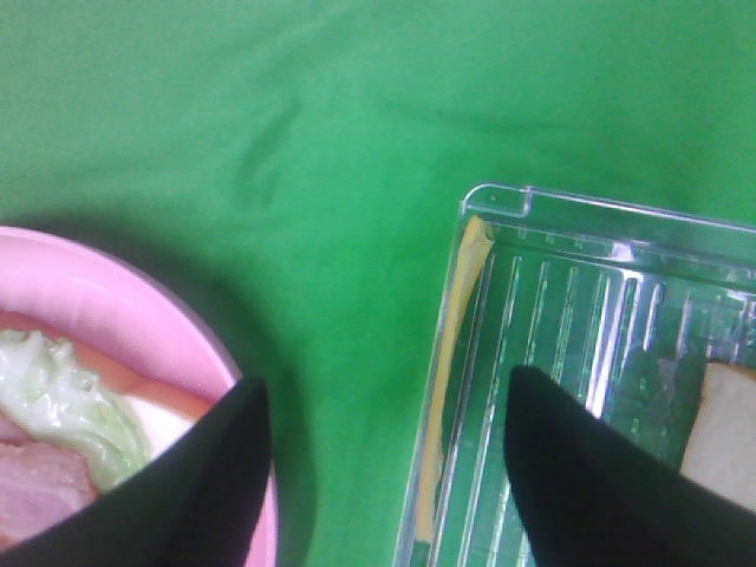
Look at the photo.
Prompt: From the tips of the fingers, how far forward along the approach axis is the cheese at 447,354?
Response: 9.7 cm

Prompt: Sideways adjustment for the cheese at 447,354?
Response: right 2.8 cm

